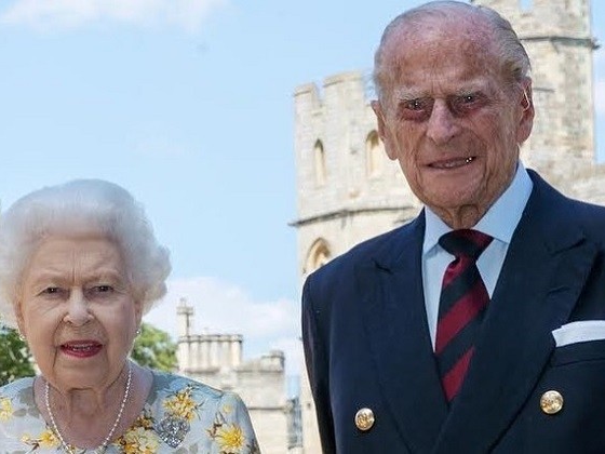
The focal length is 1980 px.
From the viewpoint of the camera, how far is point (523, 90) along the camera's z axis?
4.65 metres

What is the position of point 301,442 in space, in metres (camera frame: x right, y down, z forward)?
(-0.01, 4.98, 45.69)

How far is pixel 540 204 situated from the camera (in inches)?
185

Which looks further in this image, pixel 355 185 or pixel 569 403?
pixel 355 185

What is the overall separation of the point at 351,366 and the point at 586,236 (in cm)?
63

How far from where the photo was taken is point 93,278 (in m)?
4.82

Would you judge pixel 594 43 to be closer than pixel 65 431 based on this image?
No

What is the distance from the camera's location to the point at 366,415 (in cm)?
457

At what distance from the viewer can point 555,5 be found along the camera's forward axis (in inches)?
1224

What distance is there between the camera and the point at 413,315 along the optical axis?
15.1ft

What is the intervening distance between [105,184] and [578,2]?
1072 inches

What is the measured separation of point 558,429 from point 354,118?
3193 cm

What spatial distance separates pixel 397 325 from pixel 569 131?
25.7m

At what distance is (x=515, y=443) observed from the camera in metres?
4.41

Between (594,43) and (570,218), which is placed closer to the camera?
(570,218)

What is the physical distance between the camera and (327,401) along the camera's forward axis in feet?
16.2

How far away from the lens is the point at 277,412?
49.5 meters

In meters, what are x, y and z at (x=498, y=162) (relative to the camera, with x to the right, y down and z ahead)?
(0.45, -0.15, 4.55)

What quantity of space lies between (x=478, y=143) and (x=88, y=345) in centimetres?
109

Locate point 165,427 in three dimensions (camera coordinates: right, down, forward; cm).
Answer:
(-35, 51, 500)

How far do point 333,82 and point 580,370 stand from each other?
32517 millimetres
